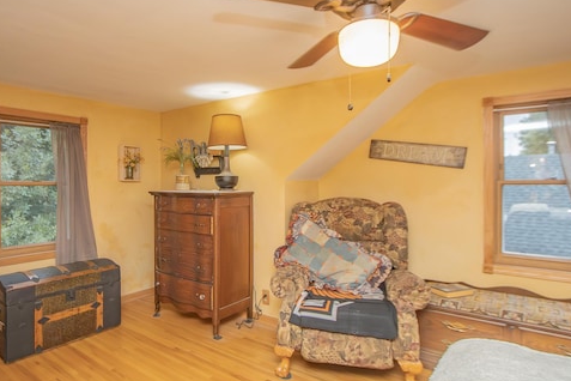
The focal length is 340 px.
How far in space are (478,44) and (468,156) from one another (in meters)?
1.02

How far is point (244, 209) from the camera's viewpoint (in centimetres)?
331

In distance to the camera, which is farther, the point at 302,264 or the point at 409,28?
the point at 302,264

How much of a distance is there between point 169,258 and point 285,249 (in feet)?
4.08

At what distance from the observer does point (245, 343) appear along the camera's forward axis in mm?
2958

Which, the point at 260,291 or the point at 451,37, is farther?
the point at 260,291

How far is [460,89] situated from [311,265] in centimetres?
193

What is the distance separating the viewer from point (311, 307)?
2.44 metres

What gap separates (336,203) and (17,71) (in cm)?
287

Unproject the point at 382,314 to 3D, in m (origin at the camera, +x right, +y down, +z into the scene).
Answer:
(0.62, 0.80, 2.31)

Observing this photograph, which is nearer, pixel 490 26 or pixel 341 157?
pixel 490 26

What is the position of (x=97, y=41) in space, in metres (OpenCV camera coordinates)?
(-1.16, -0.92, 1.96)

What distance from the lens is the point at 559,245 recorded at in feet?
9.10

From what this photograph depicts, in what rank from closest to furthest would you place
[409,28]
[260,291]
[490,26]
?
[409,28]
[490,26]
[260,291]

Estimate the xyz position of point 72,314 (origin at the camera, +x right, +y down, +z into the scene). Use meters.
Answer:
(-1.84, 1.06, 2.84)

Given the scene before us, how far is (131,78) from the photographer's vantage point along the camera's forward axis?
273cm

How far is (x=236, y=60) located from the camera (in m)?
2.38

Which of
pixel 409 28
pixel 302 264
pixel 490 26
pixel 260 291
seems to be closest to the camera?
pixel 409 28

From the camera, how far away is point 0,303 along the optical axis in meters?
2.53

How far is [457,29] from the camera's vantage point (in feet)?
4.59

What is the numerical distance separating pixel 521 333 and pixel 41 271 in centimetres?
361

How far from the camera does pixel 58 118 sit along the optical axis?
3.15 m

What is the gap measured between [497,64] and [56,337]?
160 inches
